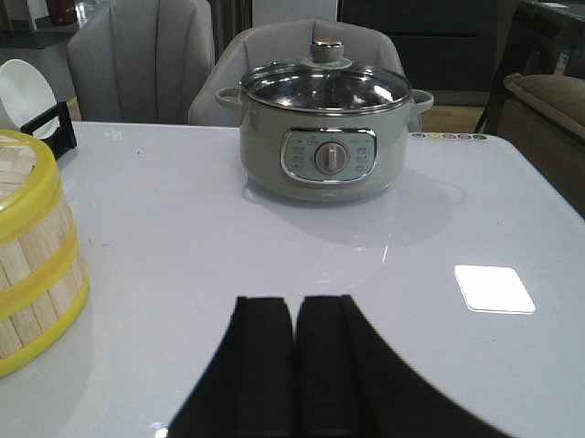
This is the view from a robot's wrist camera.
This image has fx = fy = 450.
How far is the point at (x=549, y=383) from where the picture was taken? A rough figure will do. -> about 384 millimeters
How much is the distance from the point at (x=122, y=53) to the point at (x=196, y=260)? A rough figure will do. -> about 1160 millimeters
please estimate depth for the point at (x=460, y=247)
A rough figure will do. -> about 549 millimeters
